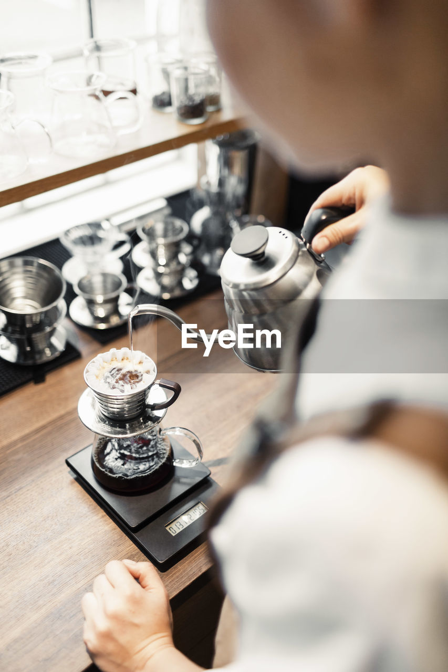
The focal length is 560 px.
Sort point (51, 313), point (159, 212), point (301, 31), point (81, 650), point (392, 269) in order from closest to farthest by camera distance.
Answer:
point (301, 31) < point (392, 269) < point (81, 650) < point (51, 313) < point (159, 212)

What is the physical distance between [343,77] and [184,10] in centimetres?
107

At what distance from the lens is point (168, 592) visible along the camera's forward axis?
830mm

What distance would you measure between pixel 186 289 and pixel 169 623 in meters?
0.84

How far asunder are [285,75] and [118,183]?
1.48m

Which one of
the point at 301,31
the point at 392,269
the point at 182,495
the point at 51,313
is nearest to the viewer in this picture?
the point at 301,31

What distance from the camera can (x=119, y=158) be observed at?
1.06 m

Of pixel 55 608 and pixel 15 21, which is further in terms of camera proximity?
pixel 15 21

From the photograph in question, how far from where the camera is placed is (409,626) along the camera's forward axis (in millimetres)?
356

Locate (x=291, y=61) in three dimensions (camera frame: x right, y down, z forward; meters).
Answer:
(0.04, -0.18, 0.36)

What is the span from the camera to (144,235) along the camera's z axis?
1428 millimetres

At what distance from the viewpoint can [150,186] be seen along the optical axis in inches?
71.3

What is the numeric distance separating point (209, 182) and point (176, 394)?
82 centimetres

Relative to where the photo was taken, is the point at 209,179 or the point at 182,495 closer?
the point at 182,495

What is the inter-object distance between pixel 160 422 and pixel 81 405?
0.17 m

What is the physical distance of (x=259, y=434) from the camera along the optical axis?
2.20 ft

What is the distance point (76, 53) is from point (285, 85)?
4.38ft

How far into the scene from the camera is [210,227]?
1530 millimetres

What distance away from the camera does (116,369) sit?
90 cm

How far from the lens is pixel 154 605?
75 cm

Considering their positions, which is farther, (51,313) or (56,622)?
(51,313)

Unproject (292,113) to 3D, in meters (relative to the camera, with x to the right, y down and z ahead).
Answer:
(0.05, -0.16, 0.39)

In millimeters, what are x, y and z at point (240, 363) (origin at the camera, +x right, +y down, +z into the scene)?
(37, 61, 1258)
